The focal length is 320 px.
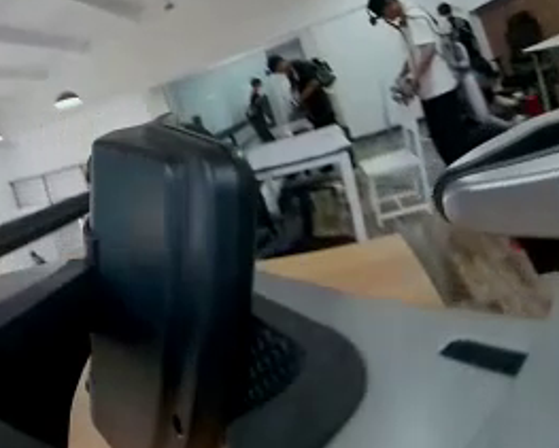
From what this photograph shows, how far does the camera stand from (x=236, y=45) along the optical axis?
5.598 metres

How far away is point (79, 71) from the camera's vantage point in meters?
5.386

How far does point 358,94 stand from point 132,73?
15.082ft

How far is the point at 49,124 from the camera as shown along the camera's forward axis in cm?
565.7

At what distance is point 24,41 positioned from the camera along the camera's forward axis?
11.862ft

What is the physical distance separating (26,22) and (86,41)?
5.981ft

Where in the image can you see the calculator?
(168, 313)

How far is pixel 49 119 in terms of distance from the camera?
562.4 cm

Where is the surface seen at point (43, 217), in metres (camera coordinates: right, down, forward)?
(-0.656, 0.025, 0.780)

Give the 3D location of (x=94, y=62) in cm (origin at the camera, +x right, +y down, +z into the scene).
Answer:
(-369.8, -329.4, 536.8)

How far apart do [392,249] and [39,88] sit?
755.4cm

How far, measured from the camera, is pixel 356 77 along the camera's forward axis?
6.217m

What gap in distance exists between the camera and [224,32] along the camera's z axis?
5457 millimetres

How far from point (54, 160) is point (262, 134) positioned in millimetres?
5368

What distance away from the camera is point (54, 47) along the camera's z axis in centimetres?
430.2
